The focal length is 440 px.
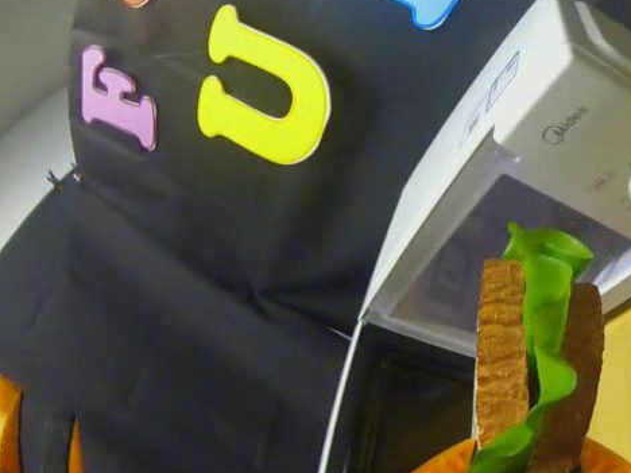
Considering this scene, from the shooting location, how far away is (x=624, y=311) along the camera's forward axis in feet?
1.166

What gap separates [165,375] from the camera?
55.17 inches

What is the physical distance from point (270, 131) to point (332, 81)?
18.2cm

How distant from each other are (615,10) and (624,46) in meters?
0.215

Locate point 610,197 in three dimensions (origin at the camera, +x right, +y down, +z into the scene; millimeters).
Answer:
(189, -32, 232)

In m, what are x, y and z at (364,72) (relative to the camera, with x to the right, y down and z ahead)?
(0.055, -0.286, 0.630)

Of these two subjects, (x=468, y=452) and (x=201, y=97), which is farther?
(x=201, y=97)

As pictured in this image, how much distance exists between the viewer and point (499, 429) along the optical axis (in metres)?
0.099

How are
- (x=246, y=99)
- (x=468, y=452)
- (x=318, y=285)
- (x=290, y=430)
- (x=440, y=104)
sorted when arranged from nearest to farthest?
(x=468, y=452) → (x=440, y=104) → (x=246, y=99) → (x=318, y=285) → (x=290, y=430)

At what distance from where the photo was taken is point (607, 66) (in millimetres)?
192

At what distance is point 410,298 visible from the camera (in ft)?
1.595

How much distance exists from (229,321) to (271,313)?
15.1cm

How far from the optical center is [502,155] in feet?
0.877

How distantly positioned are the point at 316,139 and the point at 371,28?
248mm

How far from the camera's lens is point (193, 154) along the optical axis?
946 millimetres

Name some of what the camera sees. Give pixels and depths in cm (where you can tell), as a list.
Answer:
- sandwich (533, 364)
- white microwave oven (597, 142): 20.8 cm

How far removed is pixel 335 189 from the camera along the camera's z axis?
81.8 cm

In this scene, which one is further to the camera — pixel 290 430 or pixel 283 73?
pixel 290 430
